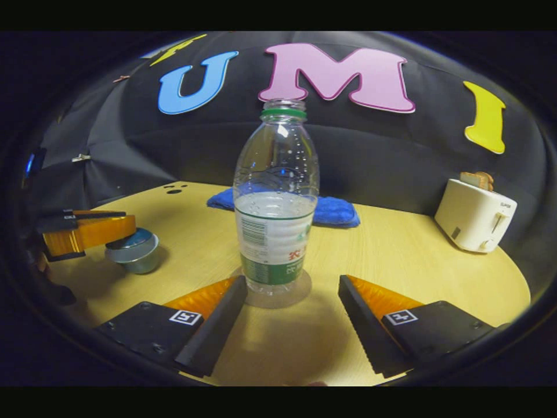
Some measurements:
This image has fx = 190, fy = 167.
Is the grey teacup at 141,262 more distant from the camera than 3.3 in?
Yes.
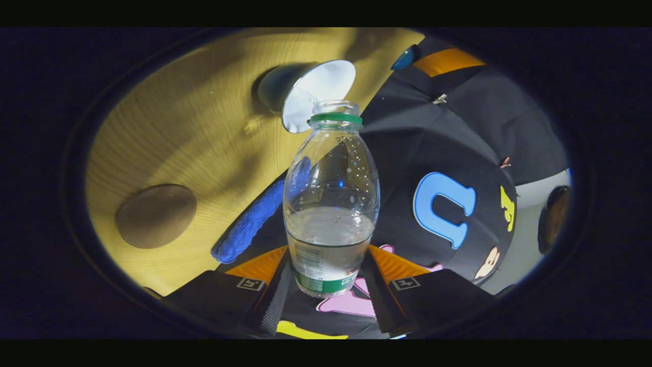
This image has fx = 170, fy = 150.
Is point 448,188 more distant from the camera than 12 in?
Yes.
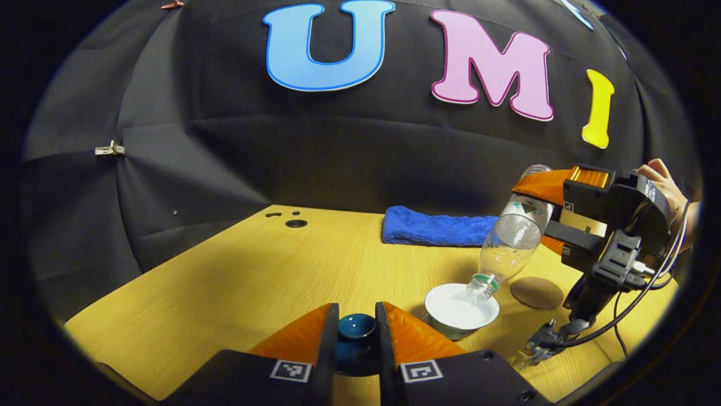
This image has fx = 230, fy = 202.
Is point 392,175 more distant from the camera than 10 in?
Yes.
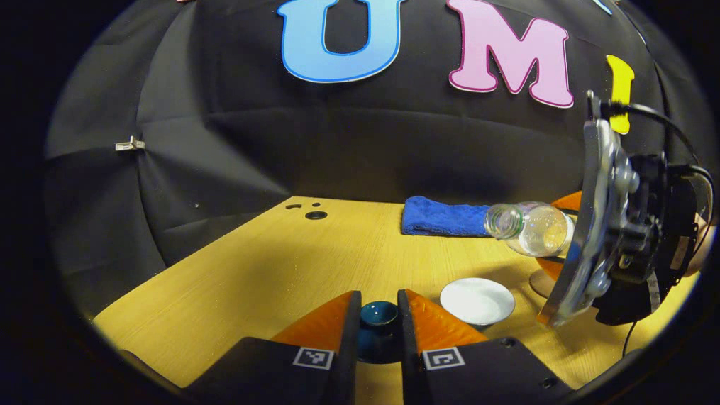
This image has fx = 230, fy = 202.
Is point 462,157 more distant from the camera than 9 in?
Yes.
